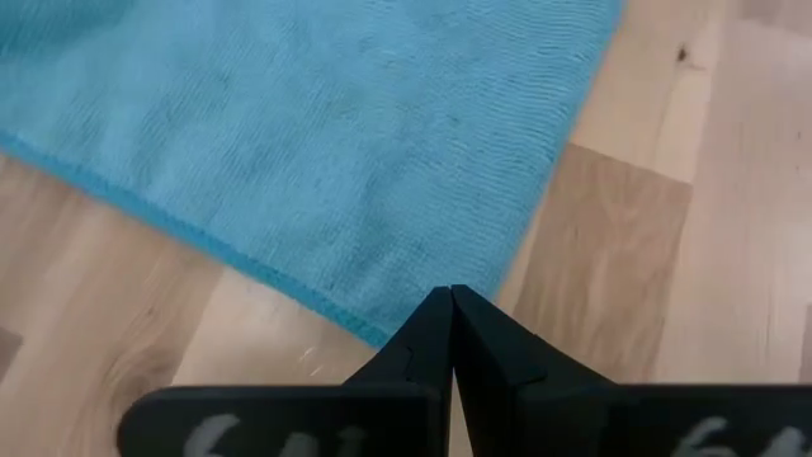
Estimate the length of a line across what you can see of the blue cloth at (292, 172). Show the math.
Physical size: about 15.8 cm
Endpoints: (52, 172), (550, 172)
Apparent size = 550 - 52 = 498 px
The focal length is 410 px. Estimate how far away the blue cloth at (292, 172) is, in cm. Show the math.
Distance from the camera = focal length * physical size / apparent size = 410 * 15.8 / 498 = 13.0 cm
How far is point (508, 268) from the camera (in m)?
0.13
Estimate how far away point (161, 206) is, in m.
0.13
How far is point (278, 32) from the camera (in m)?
0.14
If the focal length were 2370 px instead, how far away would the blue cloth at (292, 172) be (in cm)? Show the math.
Distance from the camera = focal length * physical size / apparent size = 2370 * 15.8 / 498 = 75.2 cm
